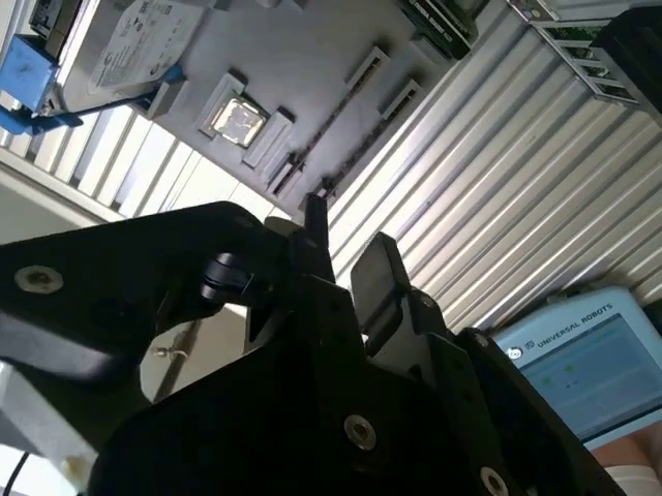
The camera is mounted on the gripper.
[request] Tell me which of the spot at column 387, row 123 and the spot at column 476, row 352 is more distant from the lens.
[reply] The spot at column 387, row 123.
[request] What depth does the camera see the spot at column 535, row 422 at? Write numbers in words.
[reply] Eighty-nine millimetres.
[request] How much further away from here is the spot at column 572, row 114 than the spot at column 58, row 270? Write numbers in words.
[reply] Two hundred seventy-four millimetres.
